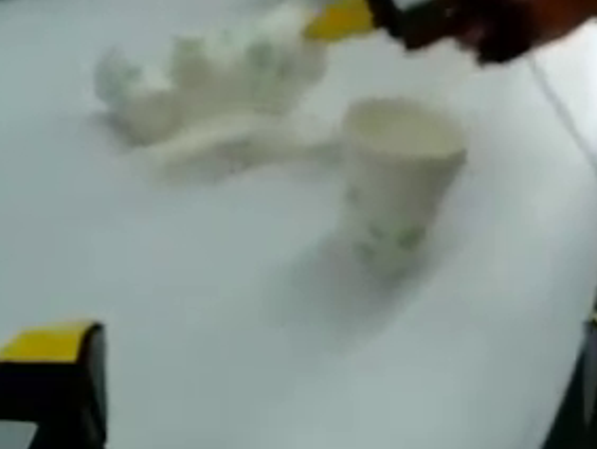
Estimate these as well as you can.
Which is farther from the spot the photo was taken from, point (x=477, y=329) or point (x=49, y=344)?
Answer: point (x=477, y=329)
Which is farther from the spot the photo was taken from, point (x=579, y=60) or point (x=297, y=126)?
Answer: point (x=579, y=60)
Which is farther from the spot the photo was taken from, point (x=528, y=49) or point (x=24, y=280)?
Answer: point (x=528, y=49)
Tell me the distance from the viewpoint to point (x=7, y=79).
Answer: around 462 millimeters
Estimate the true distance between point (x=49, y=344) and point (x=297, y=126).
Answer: around 363 millimeters
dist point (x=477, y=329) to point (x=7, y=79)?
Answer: around 569 millimeters
